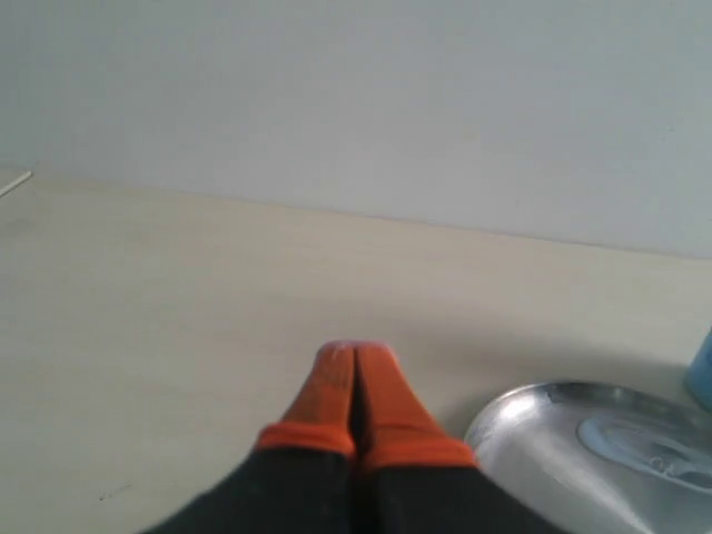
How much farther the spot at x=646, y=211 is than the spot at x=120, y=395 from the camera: 30.8 centimeters.
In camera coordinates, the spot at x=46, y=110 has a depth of 64.1 centimeters.
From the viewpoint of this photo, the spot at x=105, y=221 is 58.7 centimeters away.
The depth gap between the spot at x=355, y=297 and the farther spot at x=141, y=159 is 14.4 centimeters.
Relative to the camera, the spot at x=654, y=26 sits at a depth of 57.7 centimeters.
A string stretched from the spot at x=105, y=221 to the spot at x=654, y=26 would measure 61.3 centimeters.
